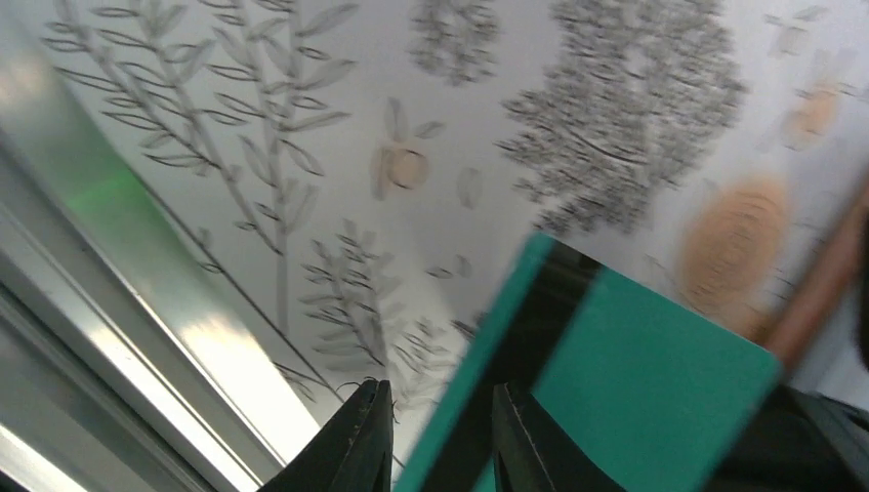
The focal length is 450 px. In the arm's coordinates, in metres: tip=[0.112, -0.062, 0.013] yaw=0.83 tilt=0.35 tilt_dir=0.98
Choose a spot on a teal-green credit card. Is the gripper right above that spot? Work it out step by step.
Teal-green credit card: at (653, 384)
Spot straight below the gripper: (426, 369)
Gap right in the image: about 0.043 m
Gap up in the image: about 0.004 m
Image right, in the arm's axes = (cos(yaw), sin(yaw)) = (cos(0.83), sin(0.83)) = (0.675, 0.738)
Image up, in the arm's axes = (-sin(yaw), cos(yaw)) = (-0.738, 0.675)
Move = gap right * image right + gap up * image up = 0.043 * (0.675, 0.738) + 0.004 * (-0.738, 0.675) = (0.026, 0.034) m
New position = tip + move = (0.112, -0.062) + (0.026, 0.034) = (0.138, -0.028) m
Distance to move = sqrt(0.026^2 + 0.034^2) = 0.043 m
Lined up (within 0.02 m)? 0.043 >= 0.02, so no
